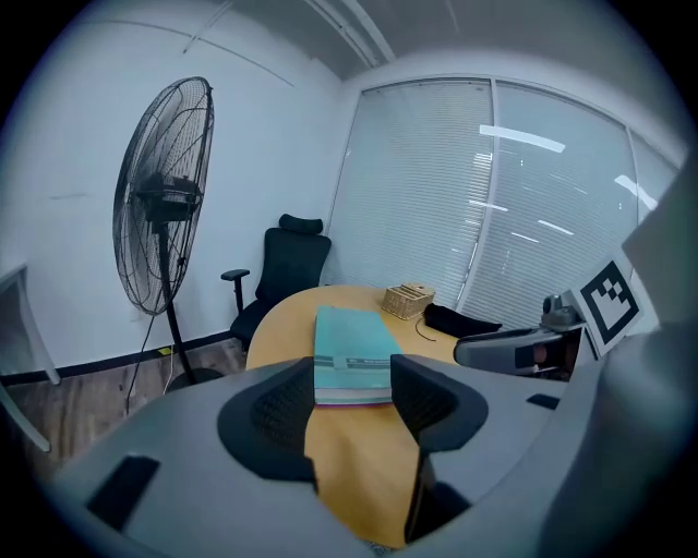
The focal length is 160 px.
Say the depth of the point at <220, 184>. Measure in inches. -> The point at <220, 184> sits about 29.9 in away.
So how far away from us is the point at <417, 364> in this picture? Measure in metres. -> Around 0.071 m.
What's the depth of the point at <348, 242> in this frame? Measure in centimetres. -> The point at <348, 242> sits about 118.9 cm away.
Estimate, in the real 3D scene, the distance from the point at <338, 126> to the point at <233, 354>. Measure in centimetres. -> 196.9 cm or so.
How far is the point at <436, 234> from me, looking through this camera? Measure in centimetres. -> 85.3 cm or so.
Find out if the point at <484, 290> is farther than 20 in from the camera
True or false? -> true
